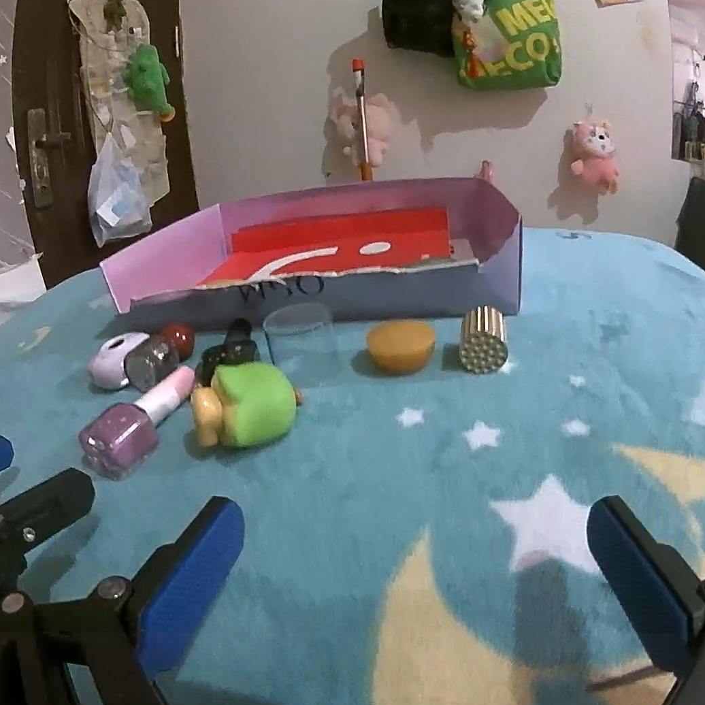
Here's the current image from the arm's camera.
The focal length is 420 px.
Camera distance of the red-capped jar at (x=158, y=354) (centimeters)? 21.6 centimeters.
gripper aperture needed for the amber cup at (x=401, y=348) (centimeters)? 3.5 centimeters.
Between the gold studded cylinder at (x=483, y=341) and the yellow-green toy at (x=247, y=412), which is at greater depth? The gold studded cylinder.
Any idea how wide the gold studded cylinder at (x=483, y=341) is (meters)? 0.023 meters.
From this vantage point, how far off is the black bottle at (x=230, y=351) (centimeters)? 21.1 centimeters.
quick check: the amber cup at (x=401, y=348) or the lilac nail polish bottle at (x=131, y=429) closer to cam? The lilac nail polish bottle.
